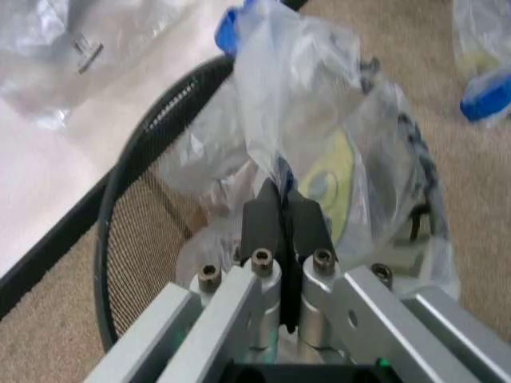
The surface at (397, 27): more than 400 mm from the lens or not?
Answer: Yes
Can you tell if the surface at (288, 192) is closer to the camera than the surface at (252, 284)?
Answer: No
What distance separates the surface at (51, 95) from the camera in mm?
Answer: 294
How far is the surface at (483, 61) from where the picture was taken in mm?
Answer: 446
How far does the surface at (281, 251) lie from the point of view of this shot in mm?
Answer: 100
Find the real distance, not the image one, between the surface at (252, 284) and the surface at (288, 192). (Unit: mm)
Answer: 58
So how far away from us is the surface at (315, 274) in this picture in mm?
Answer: 89
